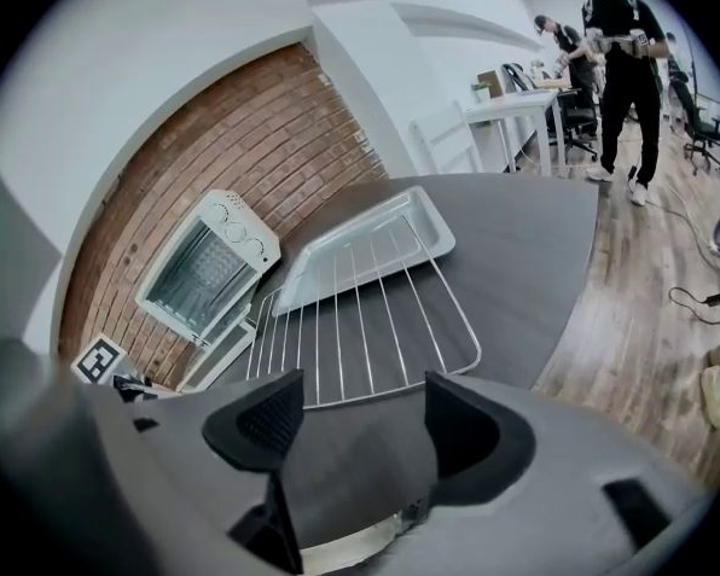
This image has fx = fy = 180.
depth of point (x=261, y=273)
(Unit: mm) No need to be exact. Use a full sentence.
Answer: In this image, the depth of point (x=261, y=273) is roughly 479 millimetres.
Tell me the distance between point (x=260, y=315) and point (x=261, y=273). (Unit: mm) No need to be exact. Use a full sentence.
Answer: As the crow flies, point (x=260, y=315) to point (x=261, y=273) is 152 millimetres.
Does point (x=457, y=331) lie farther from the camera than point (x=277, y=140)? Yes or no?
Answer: no
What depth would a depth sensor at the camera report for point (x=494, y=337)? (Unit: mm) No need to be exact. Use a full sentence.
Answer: The distance between the lens and point (x=494, y=337) is 125 millimetres.
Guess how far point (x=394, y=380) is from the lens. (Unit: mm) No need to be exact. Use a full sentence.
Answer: Point (x=394, y=380) has a depth from the camera of 150 millimetres.
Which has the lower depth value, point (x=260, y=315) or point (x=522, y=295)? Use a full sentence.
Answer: In this photo, of point (x=260, y=315) and point (x=522, y=295), the one closer to the camera is point (x=522, y=295).
